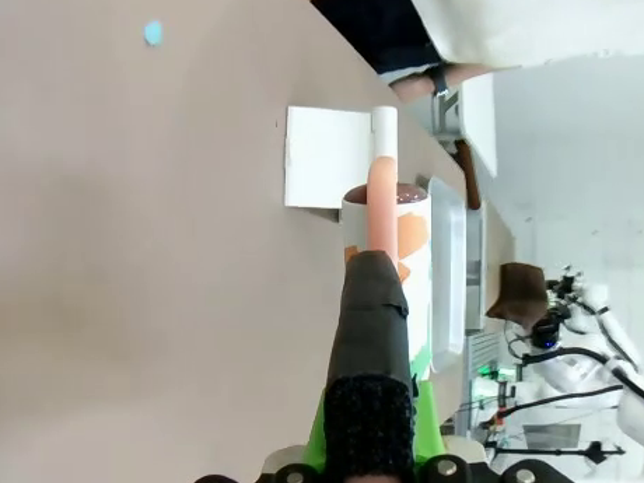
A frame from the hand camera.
Q1. Going by depth from the camera, is point (517, 140) the nearer one relative to point (605, 102)? Yes or no?
A1. No

Q2. How much distance lies between point (10, 87) and point (605, 102), point to point? No need to be exact.
A2. ~12 feet

Q3. Camera-to-point (497, 408) range? No need to be exact.
A3. ~8 feet

Q4. In this image, is point (636, 212) over 5 feet away from the camera? Yes or no?
A4. Yes

Q5. Could you estimate how far point (637, 115) is from the camera? No need to be exact.
A5. ~10 feet

Q6. What's the range from the camera to point (609, 10)? No need to be exact.
A6. ~2 feet

Q7. How much is the distance from point (497, 408) to point (609, 10)? No need to be exact.
A7. ~7 feet

